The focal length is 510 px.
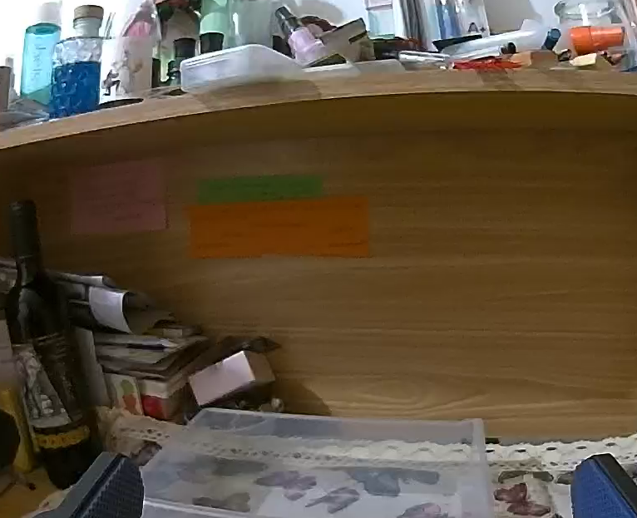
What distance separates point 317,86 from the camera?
12.43 inches

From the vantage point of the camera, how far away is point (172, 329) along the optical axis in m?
0.555

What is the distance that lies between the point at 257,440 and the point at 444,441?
0.186 metres

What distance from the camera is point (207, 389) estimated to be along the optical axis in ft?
1.702

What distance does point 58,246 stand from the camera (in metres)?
0.630

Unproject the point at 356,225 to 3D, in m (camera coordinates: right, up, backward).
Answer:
(0.040, 0.035, -0.541)

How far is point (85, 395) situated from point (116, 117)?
0.284 meters

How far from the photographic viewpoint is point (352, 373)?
564 mm

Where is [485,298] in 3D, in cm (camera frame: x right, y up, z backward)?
(17.5, -4.0, -52.0)

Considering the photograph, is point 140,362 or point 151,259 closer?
point 140,362

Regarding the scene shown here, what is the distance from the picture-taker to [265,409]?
51.9 cm

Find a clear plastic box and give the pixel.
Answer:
(328,515)

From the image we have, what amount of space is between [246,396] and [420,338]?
0.650ft

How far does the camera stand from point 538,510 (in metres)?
0.368

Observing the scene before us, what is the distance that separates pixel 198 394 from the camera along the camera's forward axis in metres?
0.520

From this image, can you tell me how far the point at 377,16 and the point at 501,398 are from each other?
0.428m

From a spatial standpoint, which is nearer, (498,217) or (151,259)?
(498,217)

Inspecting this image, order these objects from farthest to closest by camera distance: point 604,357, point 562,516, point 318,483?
point 604,357
point 318,483
point 562,516
